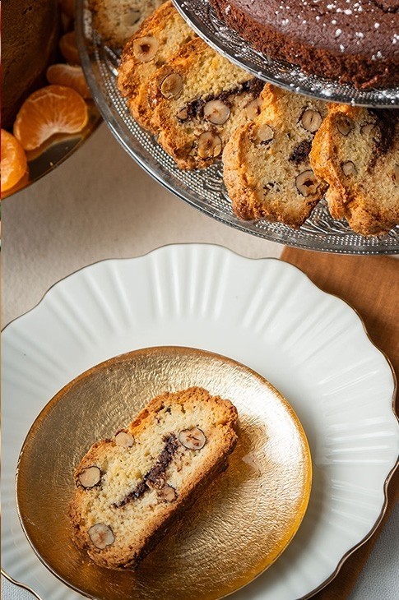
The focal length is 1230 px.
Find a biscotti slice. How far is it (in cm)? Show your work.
Position in the image: (149, 474)
Edges: (85, 548), (218, 397)
Size in pixels = sqrt((218 - 85)^2 + (548 - 397)^2) = 201 px
Actual size ≈ 9.5 cm
Distance = focal length * actual size / size in pixels = 1230 * 9.5 / 201 = 58.1 cm
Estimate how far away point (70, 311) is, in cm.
63.0
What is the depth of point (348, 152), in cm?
56.1
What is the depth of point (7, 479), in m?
0.60
